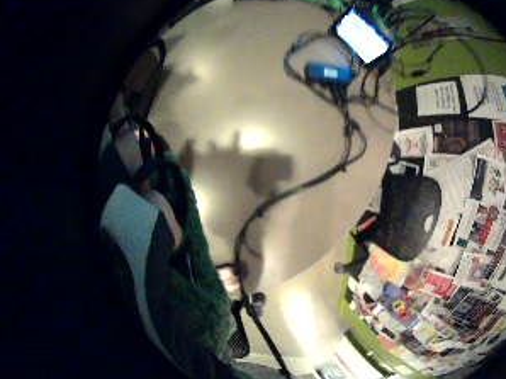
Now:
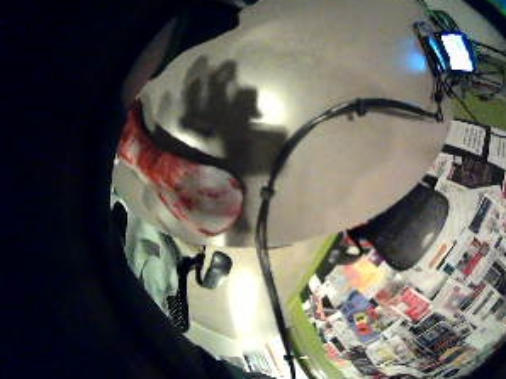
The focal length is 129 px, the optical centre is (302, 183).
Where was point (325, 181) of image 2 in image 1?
[267, 258]
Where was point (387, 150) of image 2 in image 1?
[302, 225]
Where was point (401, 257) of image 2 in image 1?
[409, 247]
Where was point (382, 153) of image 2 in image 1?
[299, 229]
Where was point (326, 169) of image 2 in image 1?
[264, 254]
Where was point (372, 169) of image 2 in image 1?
[296, 240]
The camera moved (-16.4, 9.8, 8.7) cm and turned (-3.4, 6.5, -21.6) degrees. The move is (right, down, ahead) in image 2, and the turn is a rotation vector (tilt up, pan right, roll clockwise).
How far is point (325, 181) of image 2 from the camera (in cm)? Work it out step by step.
Match in image 1: (267, 258)
Lens distortion: too large to triangulate
Depth ~ 13.2 cm
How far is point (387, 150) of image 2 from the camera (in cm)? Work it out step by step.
Match in image 1: (302, 225)
Lens distortion: too large to triangulate
Depth ~ 14.6 cm
